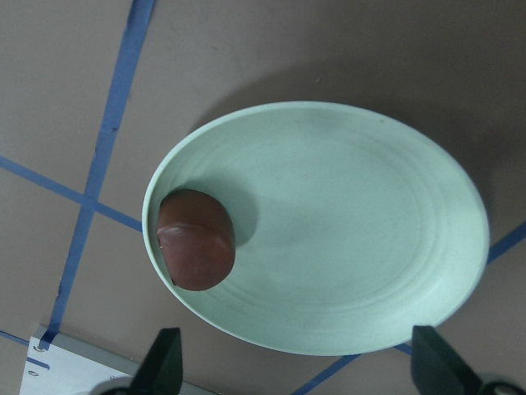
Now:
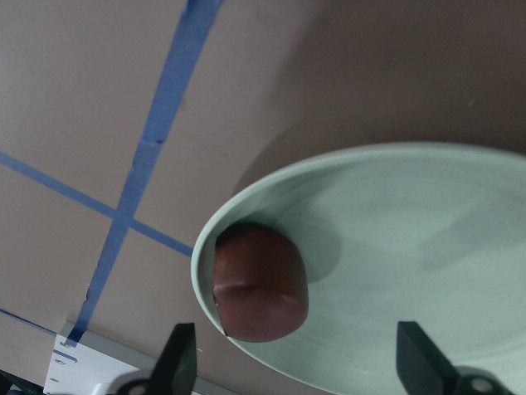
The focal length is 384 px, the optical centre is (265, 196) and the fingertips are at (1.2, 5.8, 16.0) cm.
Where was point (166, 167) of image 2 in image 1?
[121, 150]
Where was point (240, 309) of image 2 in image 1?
[180, 251]
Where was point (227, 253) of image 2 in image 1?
[168, 208]
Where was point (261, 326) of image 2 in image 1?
[200, 270]
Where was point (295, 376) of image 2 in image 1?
[241, 336]
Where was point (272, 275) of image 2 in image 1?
[203, 220]
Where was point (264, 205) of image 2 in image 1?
[195, 172]
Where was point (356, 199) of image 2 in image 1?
[260, 161]
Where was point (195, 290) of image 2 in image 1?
[150, 256]
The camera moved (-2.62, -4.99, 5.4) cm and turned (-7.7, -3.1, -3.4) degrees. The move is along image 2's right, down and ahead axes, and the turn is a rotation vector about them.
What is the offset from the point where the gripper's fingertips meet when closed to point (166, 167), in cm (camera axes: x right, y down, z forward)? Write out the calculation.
Match in image 1: (121, 150)
Lens distortion: small
With the camera's turn undone = (121, 150) rotated by (7.7, 3.1, 3.4) degrees = (145, 90)
Shift in y = 90 - 167 = -77 px
Pixels from centre = 90 - 196 = -106 px
Depth = (focal length * move down - pixels from centre * move ahead) / shift = (384 * (-4.99) - (-106) * 5.4) / (-77) = (-1916.16 - (-572.4)) / (-77) = -1343.76 / (-77) = 17.5 cm
Right of the camera = (x - centre x) * depth / focal length = (166 - 265) * 17.5 / 384 = -4.5 cm
Down from the camera = (y - centre y) * depth / focal length = (167 - 196) * 17.5 / 384 = -1.3 cm
Offset = (right, down, depth) - fingertips = (-4.5, -1.3, 17.5) - (1.2, 5.8, 16.0) = (-5.7, -7.1, 1.5) cm
Between the fingers? no
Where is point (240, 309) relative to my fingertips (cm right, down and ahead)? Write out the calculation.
Match in image 1: (180, 251)
Lens distortion: small
With the camera's turn undone = (180, 251) rotated by (7.7, 3.1, 3.4) degrees = (201, 194)
Shift in y = 194 - 309 = -115 px
Pixels from centre = 194 - 196 = -2 px
Depth = (focal length * move down - pixels from centre * move ahead) / shift = (384 * (-4.99) - (-2) * 5.4) / (-115) = (-1916.16 - (-10.8)) / (-115) = -1905.36 / (-115) = 16.6 cm
Right of the camera = (x - centre x) * depth / focal length = (240 - 265) * 16.6 / 384 = -1.1 cm
Down from the camera = (y - centre y) * depth / focal length = (309 - 196) * 16.6 / 384 = 4.9 cm
Offset = (right, down, depth) - fingertips = (-1.1, 4.9, 16.6) - (1.2, 5.8, 16.0) = (-2.3, -0.9, 0.6) cm
Between the fingers? maybe
